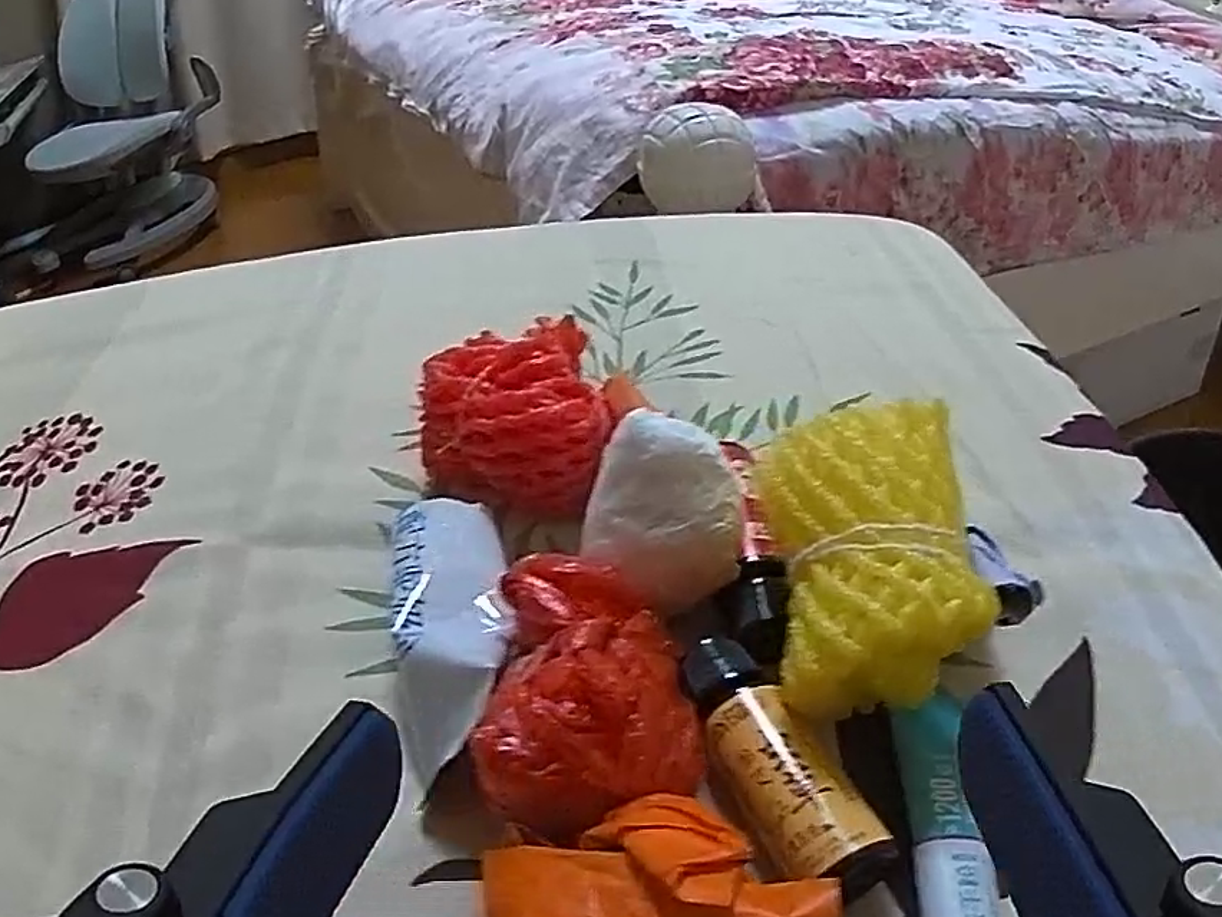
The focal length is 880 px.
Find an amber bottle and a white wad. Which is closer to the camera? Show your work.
Amber bottle: at (788, 779), depth ≈ 18.0 cm
White wad: at (666, 500), depth ≈ 21.5 cm
Compare the depths: 18.0 < 21.5
Closer to the camera: amber bottle
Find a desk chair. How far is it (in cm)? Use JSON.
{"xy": [122, 134], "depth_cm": 183.8}
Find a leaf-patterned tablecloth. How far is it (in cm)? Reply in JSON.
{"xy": [17, 808], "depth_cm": 17.8}
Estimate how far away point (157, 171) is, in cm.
212.6
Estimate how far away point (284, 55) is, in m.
2.404
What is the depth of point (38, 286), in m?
1.880
